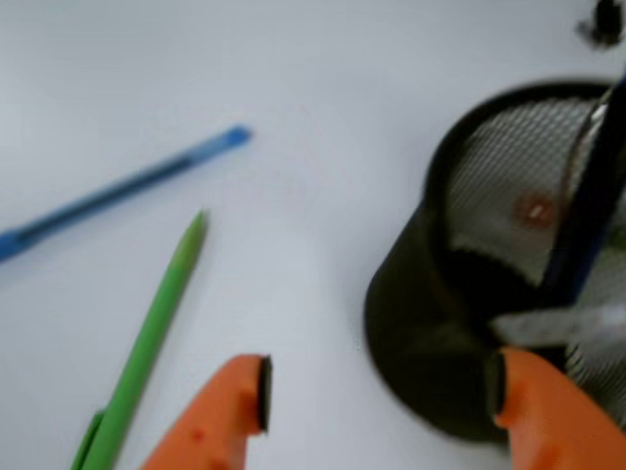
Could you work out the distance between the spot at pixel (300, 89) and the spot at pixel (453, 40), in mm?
89

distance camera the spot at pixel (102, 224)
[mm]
186

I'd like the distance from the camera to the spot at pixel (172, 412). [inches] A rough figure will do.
6

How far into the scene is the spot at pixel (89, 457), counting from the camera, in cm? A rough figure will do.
14

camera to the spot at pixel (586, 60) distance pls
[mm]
237

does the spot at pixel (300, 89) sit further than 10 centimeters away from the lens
yes

